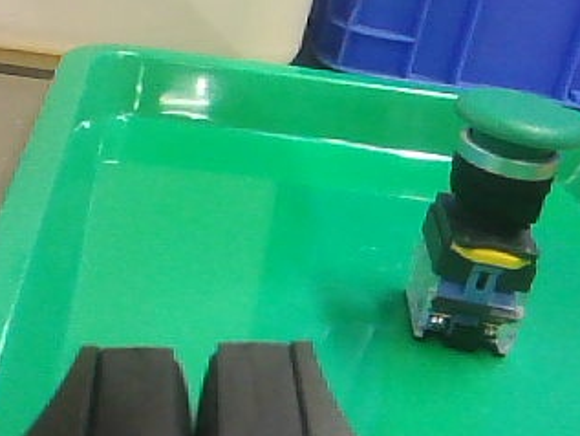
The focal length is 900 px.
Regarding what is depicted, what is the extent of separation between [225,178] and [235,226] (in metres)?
0.041

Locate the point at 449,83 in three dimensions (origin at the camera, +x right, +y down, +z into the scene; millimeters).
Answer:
(91, -78, 532)

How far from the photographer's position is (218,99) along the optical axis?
0.421m

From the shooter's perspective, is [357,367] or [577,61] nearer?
[357,367]

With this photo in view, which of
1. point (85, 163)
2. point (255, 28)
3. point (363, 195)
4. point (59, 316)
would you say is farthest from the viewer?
point (255, 28)

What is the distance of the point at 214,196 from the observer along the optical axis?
14.16 inches

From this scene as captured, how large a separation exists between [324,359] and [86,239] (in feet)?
0.307

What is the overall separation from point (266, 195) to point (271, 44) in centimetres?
14.9

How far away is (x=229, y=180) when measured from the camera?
376 millimetres

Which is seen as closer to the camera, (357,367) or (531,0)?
(357,367)

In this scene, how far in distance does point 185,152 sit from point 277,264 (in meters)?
0.093

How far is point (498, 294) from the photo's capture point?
0.277m

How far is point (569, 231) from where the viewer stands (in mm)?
391

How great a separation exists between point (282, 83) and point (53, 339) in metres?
0.210

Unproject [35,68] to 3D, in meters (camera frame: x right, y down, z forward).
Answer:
(-0.130, -0.077, 0.451)

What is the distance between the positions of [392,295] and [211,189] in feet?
0.302

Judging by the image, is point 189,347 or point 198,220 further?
point 198,220

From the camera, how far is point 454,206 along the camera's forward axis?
0.923 ft

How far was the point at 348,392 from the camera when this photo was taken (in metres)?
0.261

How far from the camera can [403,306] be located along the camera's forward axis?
1.014 feet

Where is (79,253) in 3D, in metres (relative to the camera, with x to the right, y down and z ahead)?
(-0.070, 0.012, 0.297)

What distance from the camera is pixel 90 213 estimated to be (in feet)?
1.064

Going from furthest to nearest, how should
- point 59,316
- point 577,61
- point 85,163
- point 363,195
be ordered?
point 577,61 > point 363,195 > point 85,163 > point 59,316
